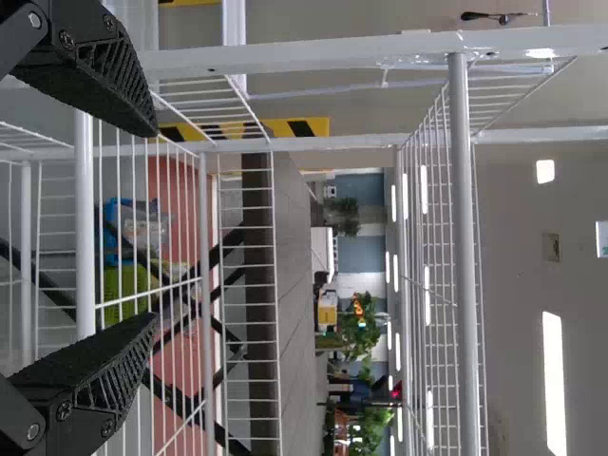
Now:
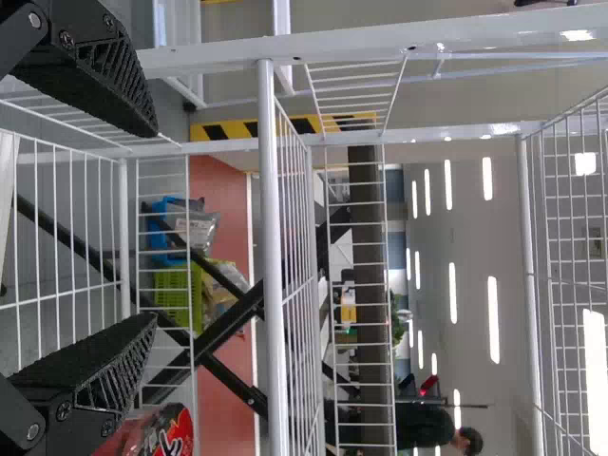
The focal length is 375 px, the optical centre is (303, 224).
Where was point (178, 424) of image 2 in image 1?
hidden
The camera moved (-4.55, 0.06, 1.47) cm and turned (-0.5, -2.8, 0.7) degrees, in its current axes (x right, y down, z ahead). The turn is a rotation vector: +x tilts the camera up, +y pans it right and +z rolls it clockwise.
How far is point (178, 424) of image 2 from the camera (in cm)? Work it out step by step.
In image 1: hidden, so can't triangulate
Depth by eye ≈ 44.5 cm
